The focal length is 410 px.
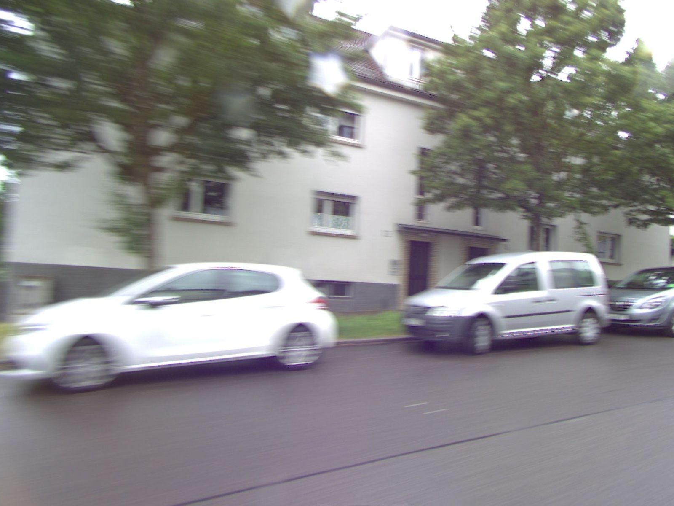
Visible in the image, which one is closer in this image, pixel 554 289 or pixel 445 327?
pixel 445 327

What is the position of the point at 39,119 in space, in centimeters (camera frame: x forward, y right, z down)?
(729, -496, -213)

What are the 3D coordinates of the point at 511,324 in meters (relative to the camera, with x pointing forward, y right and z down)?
(7.29, 3.15, 1.24)

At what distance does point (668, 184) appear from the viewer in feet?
42.3

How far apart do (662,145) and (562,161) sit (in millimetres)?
2853

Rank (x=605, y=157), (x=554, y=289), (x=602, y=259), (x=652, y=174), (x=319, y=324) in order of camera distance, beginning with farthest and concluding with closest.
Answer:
(x=602, y=259) → (x=652, y=174) → (x=605, y=157) → (x=554, y=289) → (x=319, y=324)

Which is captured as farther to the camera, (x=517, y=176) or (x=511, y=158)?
(x=511, y=158)

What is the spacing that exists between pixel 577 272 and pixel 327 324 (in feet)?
17.8

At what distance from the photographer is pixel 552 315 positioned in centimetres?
763

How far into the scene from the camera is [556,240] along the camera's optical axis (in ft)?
52.7

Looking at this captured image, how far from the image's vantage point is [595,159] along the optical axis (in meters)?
12.3

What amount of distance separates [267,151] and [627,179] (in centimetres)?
1165

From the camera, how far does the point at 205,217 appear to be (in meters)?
11.5

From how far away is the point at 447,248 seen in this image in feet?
46.8

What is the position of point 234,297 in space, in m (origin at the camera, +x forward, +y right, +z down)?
(5.59, -1.35, 0.57)

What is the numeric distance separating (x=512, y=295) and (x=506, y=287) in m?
0.20

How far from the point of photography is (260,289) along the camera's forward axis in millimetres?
5870

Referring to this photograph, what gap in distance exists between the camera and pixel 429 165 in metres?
11.0

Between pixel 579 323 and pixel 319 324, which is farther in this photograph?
pixel 579 323

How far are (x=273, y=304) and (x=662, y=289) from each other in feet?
28.9

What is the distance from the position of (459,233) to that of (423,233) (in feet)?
4.65

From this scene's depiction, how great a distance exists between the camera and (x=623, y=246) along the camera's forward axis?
17.4 m

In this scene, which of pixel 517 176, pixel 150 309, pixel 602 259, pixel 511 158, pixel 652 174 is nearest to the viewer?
pixel 150 309
